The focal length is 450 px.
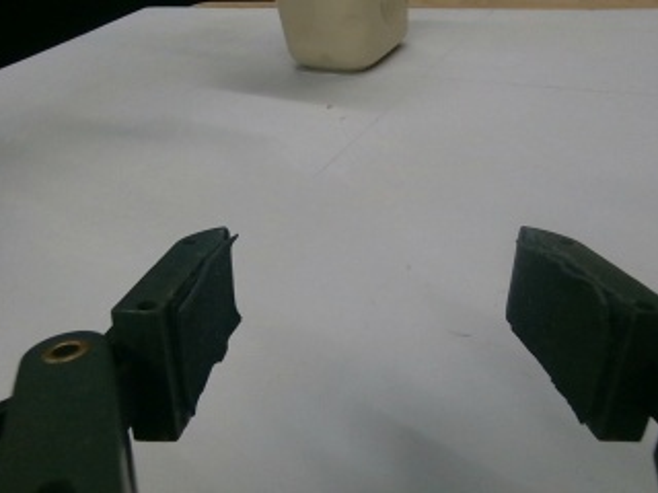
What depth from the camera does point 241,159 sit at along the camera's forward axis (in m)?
0.269

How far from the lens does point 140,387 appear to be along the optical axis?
72mm

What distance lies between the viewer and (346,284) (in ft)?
0.589

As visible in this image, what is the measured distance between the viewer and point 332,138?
0.883 ft

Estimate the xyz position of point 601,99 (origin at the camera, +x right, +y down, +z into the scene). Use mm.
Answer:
(155, -84, 250)

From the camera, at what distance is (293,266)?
0.632ft

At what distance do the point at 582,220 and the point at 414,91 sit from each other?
6.19 inches

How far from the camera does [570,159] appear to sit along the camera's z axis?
214 millimetres

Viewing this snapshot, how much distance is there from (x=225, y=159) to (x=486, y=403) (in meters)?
0.204

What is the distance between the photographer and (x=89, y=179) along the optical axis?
0.928ft

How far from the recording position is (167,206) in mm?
245

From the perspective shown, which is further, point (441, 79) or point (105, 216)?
point (441, 79)

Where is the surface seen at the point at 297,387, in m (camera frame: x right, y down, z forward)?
(-0.011, 0.047, 0.149)

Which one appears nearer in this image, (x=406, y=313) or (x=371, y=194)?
(x=406, y=313)

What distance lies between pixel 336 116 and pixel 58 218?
17.6 centimetres

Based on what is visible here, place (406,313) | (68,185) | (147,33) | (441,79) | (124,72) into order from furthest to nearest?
(147,33)
(124,72)
(441,79)
(68,185)
(406,313)

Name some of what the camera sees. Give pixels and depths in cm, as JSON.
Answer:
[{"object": "cup", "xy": [344, 31], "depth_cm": 31.2}]

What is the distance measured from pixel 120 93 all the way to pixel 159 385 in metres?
0.393
